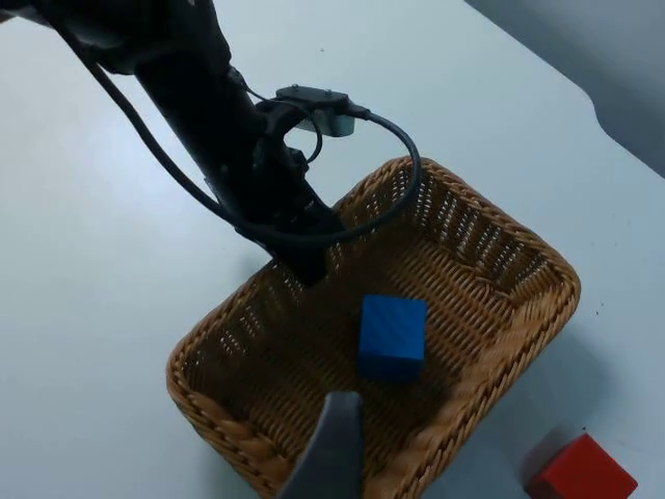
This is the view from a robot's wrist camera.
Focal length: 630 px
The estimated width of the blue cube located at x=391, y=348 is 4.8 cm.
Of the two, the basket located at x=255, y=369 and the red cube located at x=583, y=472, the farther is the basket.
